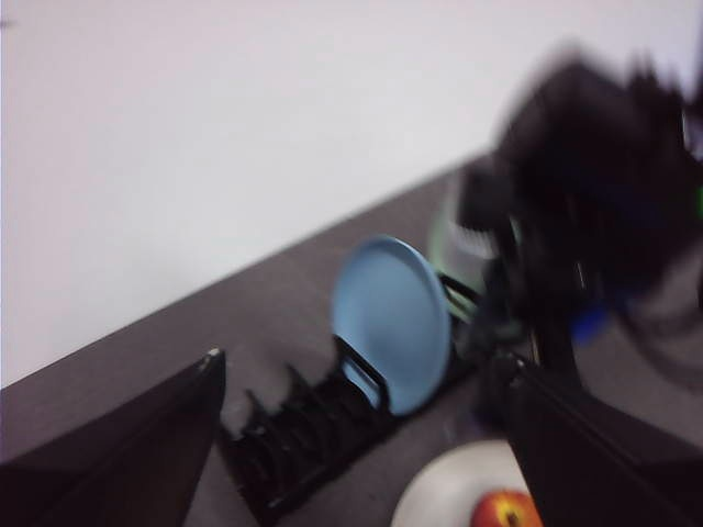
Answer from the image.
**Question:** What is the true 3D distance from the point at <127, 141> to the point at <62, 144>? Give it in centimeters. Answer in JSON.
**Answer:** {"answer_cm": 8.6}

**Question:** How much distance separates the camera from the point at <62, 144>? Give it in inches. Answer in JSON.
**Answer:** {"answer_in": 27.8}

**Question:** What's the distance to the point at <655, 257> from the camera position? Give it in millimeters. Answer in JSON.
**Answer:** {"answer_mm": 272}

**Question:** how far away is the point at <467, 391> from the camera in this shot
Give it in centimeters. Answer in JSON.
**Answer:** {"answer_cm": 57.8}

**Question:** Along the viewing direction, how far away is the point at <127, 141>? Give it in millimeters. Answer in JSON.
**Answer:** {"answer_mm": 749}

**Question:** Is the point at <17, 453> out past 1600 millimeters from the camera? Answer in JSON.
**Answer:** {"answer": false}

